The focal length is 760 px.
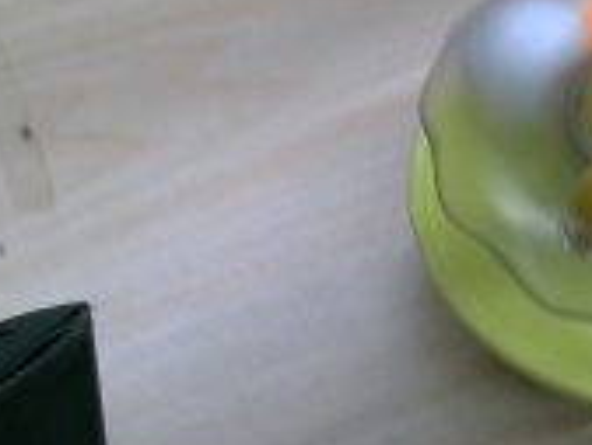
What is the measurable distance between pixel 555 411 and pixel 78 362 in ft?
0.354

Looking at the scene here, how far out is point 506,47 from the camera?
0.133 m

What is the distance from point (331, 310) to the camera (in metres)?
0.174

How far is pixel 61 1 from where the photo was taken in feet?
0.738

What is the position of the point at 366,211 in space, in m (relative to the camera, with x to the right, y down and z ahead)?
(0.017, -0.002, 0.184)

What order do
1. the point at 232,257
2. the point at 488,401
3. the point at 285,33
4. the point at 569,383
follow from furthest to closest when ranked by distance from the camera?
1. the point at 285,33
2. the point at 232,257
3. the point at 488,401
4. the point at 569,383

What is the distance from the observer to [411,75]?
20.0 centimetres

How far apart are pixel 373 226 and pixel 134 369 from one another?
63mm

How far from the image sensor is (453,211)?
122mm

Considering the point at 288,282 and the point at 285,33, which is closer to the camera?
the point at 288,282

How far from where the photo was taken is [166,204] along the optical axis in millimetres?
191

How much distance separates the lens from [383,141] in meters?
0.192

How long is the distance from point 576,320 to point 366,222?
0.073 m

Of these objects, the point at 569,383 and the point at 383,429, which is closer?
the point at 569,383

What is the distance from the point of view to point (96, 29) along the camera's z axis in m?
0.219

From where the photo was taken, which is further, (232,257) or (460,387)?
(232,257)

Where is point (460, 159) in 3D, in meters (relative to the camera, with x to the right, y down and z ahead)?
(0.028, -0.010, 0.125)

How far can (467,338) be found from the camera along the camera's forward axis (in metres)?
0.166

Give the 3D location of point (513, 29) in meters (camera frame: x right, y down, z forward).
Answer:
(0.039, -0.034, 0.135)

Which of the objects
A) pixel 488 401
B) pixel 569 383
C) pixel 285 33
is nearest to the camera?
pixel 569 383

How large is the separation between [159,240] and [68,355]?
10.2 cm

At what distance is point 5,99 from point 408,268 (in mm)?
114

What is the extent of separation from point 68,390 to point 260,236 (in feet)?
0.332
